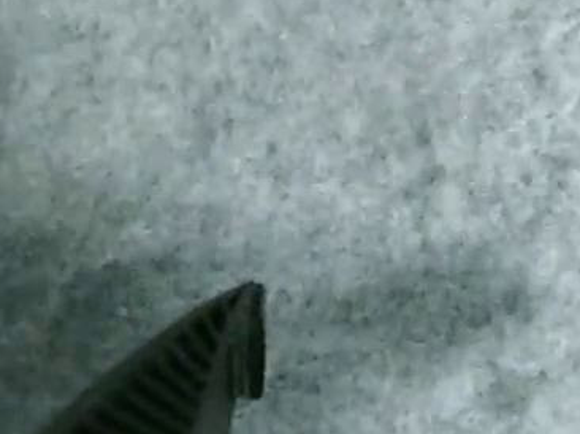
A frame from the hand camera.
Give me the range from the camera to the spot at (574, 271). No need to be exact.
14 cm

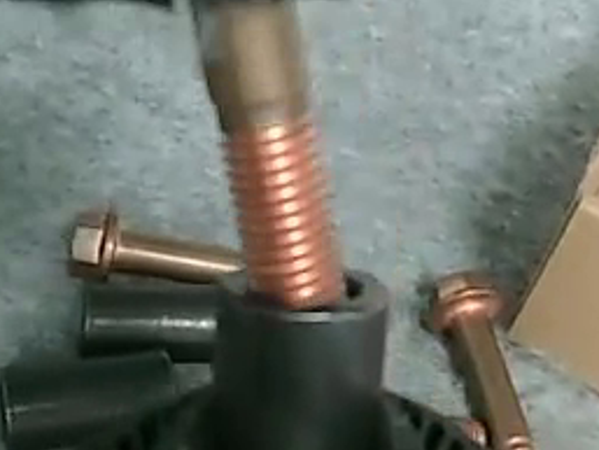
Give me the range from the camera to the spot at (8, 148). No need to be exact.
27 cm

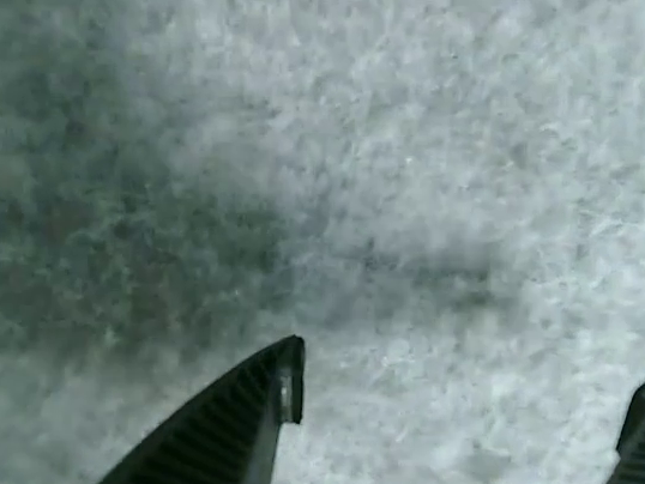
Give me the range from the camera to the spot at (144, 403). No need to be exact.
13 cm

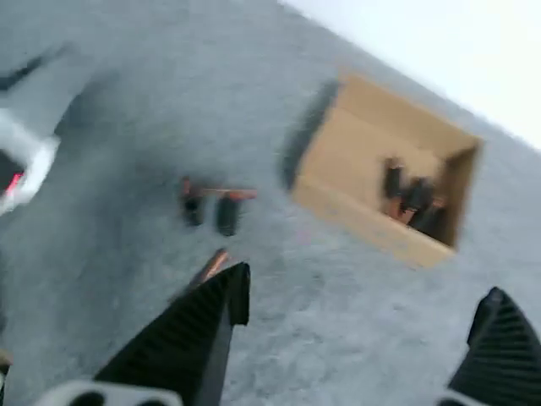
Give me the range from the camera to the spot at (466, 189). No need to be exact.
37 cm

